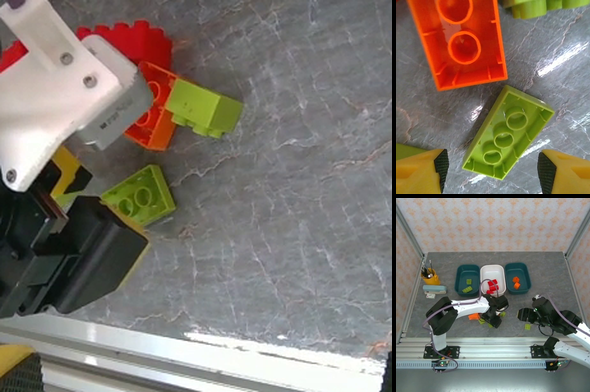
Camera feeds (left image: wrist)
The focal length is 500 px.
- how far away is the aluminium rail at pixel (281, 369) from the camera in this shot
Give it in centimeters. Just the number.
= 28.7
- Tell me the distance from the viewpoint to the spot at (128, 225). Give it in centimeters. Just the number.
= 25.9
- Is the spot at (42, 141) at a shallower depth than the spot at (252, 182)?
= Yes.
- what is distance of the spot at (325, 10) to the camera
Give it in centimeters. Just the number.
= 27.2
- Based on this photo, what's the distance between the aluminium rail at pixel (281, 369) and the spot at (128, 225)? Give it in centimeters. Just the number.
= 12.2
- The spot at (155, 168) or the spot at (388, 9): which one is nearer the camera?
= spot at (388, 9)
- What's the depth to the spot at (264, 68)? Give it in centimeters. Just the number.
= 29.1
